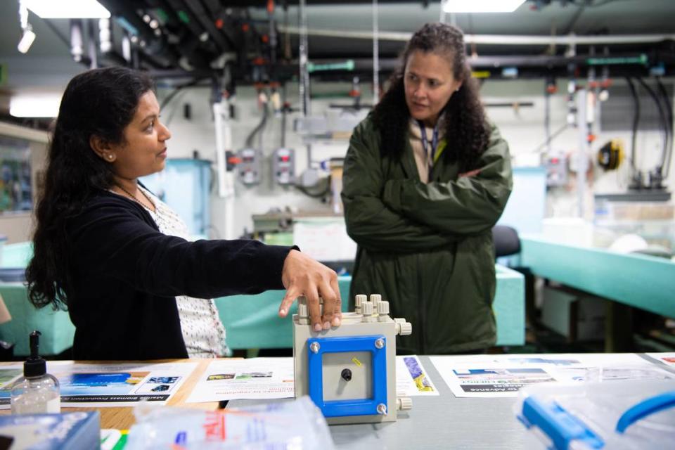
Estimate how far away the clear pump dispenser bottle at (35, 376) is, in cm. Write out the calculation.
Edges: (34, 330), (36, 413)
Physical size ≈ 12.5 cm
Size in the image = √((36 - 34)² + (413 - 330)²) = 83 px
Focal length ≈ 480 px
Depth = focal length · physical size / size in the image = 480 · 12.5 / 83 = 72.3 cm
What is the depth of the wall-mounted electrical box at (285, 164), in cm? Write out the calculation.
Edges: (283, 147), (284, 185)
Physical size ≈ 39.5 cm
Size in the image = √((284 - 283)² + (185 - 147)²) = 38 px
Depth = focal length · physical size / size in the image = 480 · 39.5 / 38 = 498.9 cm
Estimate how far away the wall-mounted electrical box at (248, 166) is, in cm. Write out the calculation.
Edges: (248, 147), (249, 186)
Physical size ≈ 40.6 cm
Size in the image = √((249 - 248)² + (186 - 147)²) = 39 px
Depth = focal length · physical size / size in the image = 480 · 40.6 / 39 = 499.7 cm
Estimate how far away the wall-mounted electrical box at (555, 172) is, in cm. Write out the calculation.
Edges: (556, 153), (556, 186)
Physical size ≈ 34.6 cm
Size in the image = 186 - 153 = 33 px
Depth = focal length · physical size / size in the image = 480 · 34.6 / 33 = 503.3 cm
